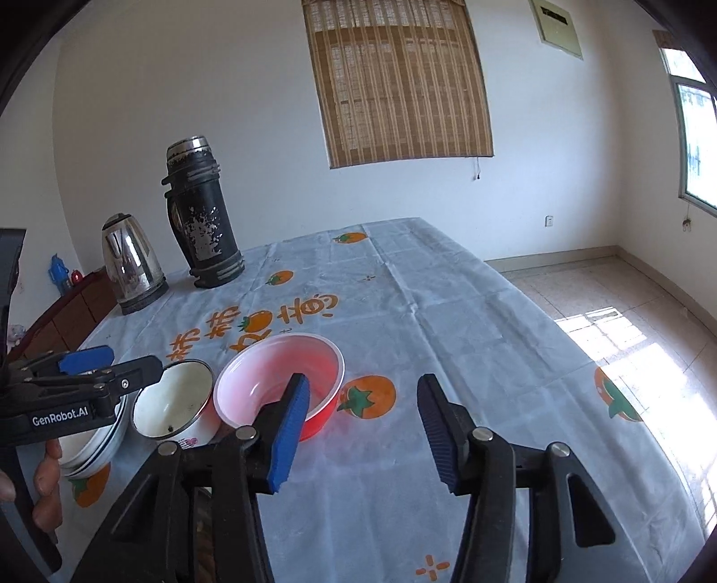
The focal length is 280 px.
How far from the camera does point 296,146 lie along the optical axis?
1.509 meters

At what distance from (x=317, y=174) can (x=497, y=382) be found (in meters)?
1.731

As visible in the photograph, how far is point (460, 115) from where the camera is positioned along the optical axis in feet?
4.862

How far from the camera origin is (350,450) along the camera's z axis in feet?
0.670

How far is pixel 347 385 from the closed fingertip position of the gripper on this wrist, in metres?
0.144

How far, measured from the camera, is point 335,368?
0.733 ft

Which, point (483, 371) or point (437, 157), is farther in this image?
point (437, 157)

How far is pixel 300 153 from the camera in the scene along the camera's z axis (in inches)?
60.50

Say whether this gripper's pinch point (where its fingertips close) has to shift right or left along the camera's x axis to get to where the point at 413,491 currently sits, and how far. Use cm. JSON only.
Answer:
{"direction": "right", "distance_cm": 3.7}

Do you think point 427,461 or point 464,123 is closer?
point 427,461

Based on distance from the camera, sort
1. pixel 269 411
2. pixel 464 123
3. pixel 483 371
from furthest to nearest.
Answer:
pixel 464 123, pixel 483 371, pixel 269 411

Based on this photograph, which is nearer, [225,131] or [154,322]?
[154,322]

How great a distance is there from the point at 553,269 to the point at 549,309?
2.324 feet

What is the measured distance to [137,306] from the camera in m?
0.523

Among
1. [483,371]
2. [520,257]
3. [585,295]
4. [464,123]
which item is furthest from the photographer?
[520,257]

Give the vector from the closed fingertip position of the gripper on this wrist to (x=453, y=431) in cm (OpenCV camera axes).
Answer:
(2.8, 0.2, -5.1)

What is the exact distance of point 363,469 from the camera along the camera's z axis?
18.8cm

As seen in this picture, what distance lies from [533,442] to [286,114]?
6.275ft

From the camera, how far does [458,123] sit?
1516mm

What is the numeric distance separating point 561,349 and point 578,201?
260.5 centimetres

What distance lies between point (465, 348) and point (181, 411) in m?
0.331

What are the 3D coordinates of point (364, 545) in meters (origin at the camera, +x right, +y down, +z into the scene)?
(0.002, 0.159, 0.134)

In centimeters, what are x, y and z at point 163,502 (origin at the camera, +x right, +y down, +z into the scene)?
(-5.0, 4.9, 4.3)

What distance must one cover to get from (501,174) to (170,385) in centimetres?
223.0

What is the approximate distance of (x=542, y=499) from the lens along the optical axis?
1.98 inches

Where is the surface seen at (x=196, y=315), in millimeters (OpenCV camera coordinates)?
(-304, 12, 443)

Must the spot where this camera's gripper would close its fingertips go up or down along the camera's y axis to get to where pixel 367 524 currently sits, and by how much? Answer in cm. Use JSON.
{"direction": "down", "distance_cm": 11.3}
